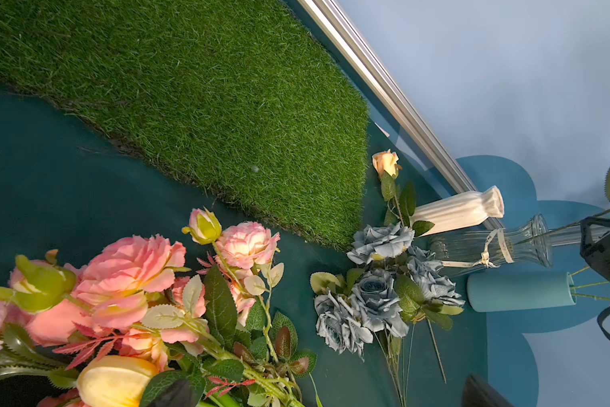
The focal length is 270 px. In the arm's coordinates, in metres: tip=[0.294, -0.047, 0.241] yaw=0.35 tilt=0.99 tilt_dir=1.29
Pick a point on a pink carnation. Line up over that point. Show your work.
Pink carnation: pixel (245, 243)
Going straight down, the gripper lands at: (189, 341)
Error right in the picture: about 0.039 m
Error up in the picture: about 0.077 m
Picture right, in the arm's axes = (cos(yaw), sin(yaw)) = (cos(0.35), sin(0.35)) = (0.939, 0.343)
Picture up, in the arm's axes = (-sin(yaw), cos(yaw)) = (-0.343, 0.939)
Move = error right * picture right + error up * picture up = 0.039 * (0.939, 0.343) + 0.077 * (-0.343, 0.939) = (0.010, 0.086) m
New position = tip + move = (0.294, -0.047) + (0.010, 0.086) = (0.304, 0.039) m
Distance to move = sqrt(0.010^2 + 0.086^2) = 0.087 m
Lined up to begin with (within 0.02 m)? 0.087 >= 0.02, so no
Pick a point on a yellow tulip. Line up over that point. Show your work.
Yellow tulip: pixel (112, 382)
Going straight down, the gripper lands at: (189, 341)
Error right in the picture: about -0.045 m
Error up in the picture: about -0.020 m
Picture right, in the arm's axes = (cos(yaw), sin(yaw)) = (cos(0.35), sin(0.35)) = (0.939, 0.343)
Picture up, in the arm's axes = (-sin(yaw), cos(yaw)) = (-0.343, 0.939)
Move = error right * picture right + error up * picture up = -0.045 * (0.939, 0.343) + (-0.020) * (-0.343, 0.939) = (-0.035, -0.034) m
New position = tip + move = (0.294, -0.047) + (-0.035, -0.034) = (0.259, -0.081) m
Distance to move = sqrt((-0.035)^2 + (-0.034)^2) = 0.049 m
Lined up to begin with (within 0.02 m)? 0.049 >= 0.02, so no
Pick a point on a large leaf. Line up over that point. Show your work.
Large leaf: pixel (221, 306)
Going straight down, the gripper lands at: (189, 341)
Error right in the picture: about 0.022 m
Error up in the picture: about 0.024 m
Picture right, in the arm's axes = (cos(yaw), sin(yaw)) = (cos(0.35), sin(0.35)) = (0.939, 0.343)
Picture up, in the arm's axes = (-sin(yaw), cos(yaw)) = (-0.343, 0.939)
Move = error right * picture right + error up * picture up = 0.022 * (0.939, 0.343) + 0.024 * (-0.343, 0.939) = (0.012, 0.030) m
New position = tip + move = (0.294, -0.047) + (0.012, 0.030) = (0.306, -0.017) m
Distance to move = sqrt(0.012^2 + 0.030^2) = 0.032 m
Lined up to begin with (within 0.02 m)? 0.032 >= 0.02, so no
